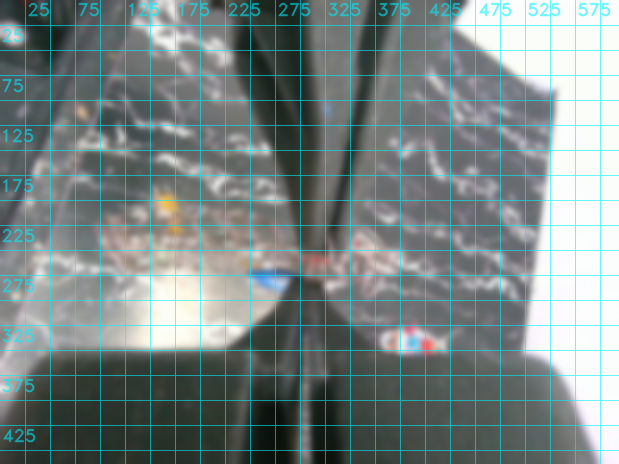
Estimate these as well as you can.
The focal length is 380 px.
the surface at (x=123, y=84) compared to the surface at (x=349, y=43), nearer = The surface at (x=349, y=43)
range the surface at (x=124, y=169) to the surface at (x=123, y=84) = 8.6 centimetres
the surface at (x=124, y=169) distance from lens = 37.3 centimetres
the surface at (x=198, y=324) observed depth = 39.8 centimetres
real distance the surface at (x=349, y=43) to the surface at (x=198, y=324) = 35.9 centimetres
